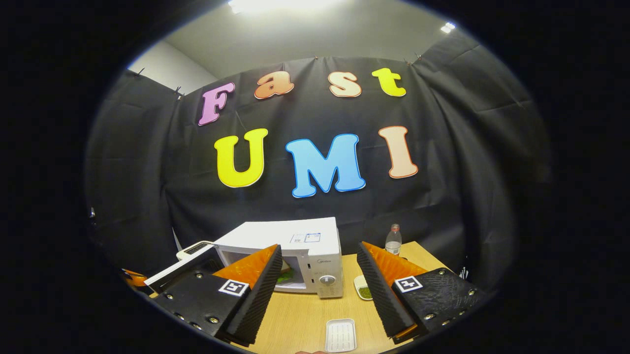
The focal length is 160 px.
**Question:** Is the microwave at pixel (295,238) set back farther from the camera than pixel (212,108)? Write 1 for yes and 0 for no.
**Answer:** 0

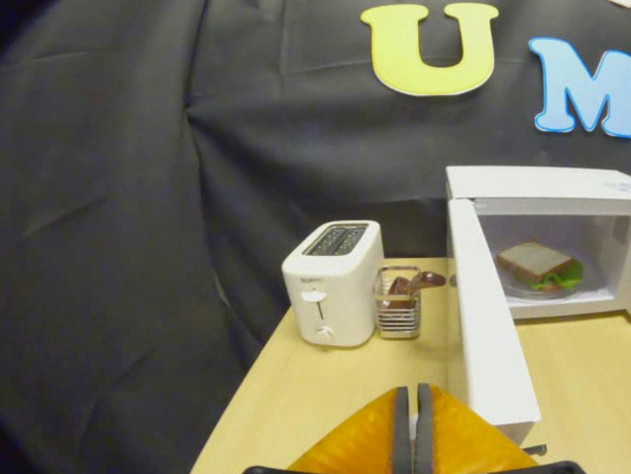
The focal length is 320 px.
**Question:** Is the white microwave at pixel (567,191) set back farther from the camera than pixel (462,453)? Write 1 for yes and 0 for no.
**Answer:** 1

